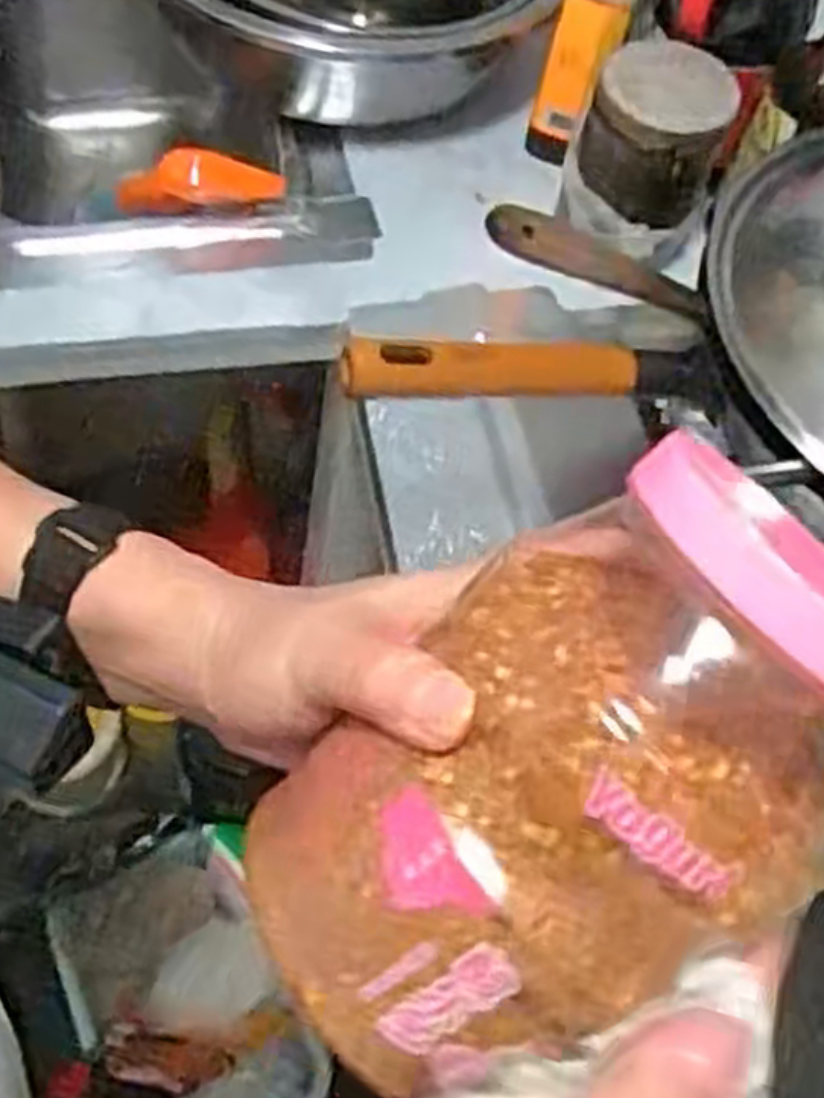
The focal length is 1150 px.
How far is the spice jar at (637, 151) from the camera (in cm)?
83.4
